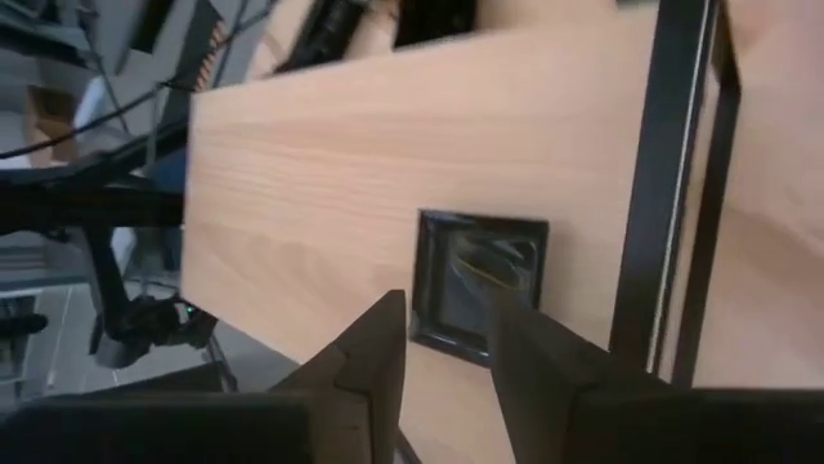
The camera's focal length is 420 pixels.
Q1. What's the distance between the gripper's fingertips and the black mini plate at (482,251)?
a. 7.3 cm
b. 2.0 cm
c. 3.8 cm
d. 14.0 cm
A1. a

